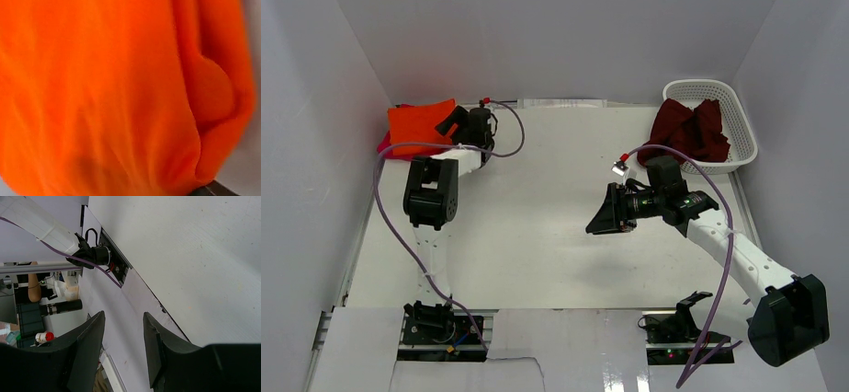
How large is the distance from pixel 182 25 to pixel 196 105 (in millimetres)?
28

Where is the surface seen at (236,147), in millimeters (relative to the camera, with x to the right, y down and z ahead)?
(50, 24, 182)

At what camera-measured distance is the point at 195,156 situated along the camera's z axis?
122mm

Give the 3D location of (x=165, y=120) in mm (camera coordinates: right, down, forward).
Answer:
(11, 7, 120)

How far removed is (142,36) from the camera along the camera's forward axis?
126mm

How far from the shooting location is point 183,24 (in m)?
0.133

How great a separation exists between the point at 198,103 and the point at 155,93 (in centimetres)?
1.8

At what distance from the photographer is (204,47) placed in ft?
0.466

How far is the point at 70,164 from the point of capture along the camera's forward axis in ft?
0.473

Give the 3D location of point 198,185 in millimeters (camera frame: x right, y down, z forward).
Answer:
(22, 28, 122)

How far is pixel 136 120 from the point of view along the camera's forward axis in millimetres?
122

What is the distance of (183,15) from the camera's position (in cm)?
13.4

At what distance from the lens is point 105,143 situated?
133 millimetres

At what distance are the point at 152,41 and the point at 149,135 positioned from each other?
3.1 centimetres

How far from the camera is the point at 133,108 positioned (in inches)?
4.82
